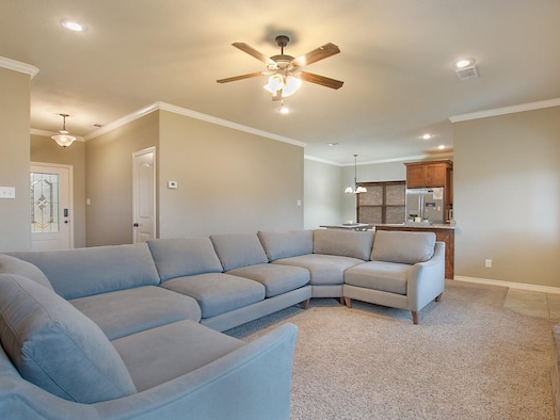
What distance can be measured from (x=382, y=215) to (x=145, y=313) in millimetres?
8280

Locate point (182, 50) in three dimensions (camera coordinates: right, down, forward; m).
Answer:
(-0.91, -1.50, 2.93)

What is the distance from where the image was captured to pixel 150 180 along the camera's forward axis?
15.2ft

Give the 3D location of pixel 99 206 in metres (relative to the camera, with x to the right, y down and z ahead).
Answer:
(-3.46, -0.07, 6.01)

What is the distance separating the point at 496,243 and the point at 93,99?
605 centimetres

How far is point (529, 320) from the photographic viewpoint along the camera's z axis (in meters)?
3.01

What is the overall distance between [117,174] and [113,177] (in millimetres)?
200

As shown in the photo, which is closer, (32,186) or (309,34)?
(309,34)

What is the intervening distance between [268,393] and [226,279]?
1.64m

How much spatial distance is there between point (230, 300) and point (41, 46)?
2.90 metres

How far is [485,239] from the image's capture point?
4.51m

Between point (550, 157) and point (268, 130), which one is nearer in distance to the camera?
point (550, 157)

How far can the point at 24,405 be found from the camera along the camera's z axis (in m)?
0.67

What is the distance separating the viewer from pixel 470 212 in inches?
182

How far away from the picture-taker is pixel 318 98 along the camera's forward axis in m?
4.16

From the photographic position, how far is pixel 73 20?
2.50 metres

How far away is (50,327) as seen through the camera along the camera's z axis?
802 millimetres

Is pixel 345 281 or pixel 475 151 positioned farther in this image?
pixel 475 151

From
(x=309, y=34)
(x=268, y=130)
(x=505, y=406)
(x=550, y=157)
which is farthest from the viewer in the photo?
(x=268, y=130)

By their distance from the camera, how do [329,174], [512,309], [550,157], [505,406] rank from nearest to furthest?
1. [505,406]
2. [512,309]
3. [550,157]
4. [329,174]

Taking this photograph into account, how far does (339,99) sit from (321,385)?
3.48 meters

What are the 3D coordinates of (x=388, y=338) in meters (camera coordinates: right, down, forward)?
(0.94, 1.10, 2.63)

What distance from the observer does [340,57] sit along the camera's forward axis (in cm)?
300
